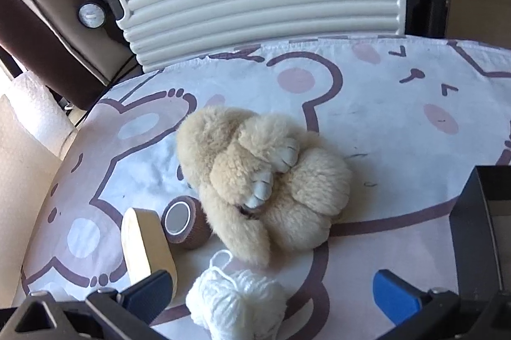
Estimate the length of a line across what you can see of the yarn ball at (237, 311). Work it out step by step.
True size ~ 6.8 cm
Edge pixels: (187, 293), (280, 327)
Size in pixels = sqrt((280 - 187)**2 + (327 - 293)**2) = 99 px
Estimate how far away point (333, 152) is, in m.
0.230
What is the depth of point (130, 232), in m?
0.249
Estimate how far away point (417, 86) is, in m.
0.314
